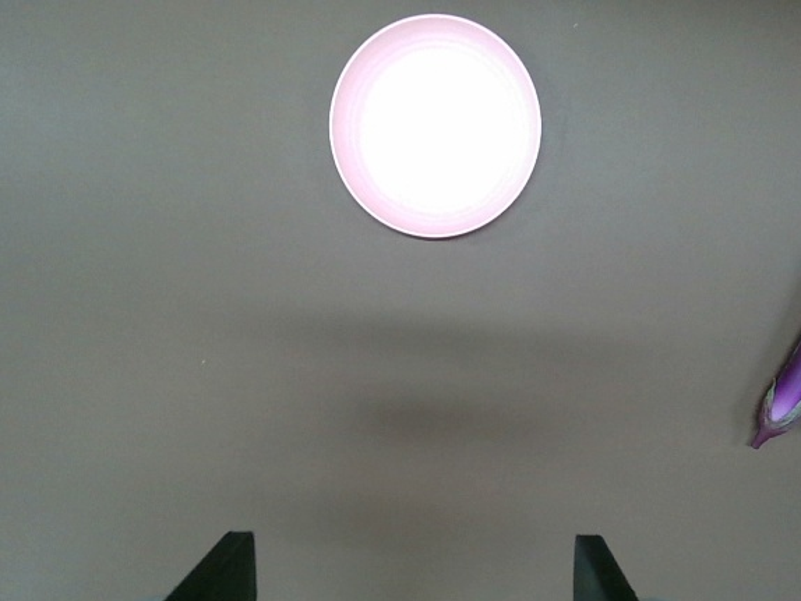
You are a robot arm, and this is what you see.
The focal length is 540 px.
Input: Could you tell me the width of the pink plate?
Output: 20 cm
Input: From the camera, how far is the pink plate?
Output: 52 cm
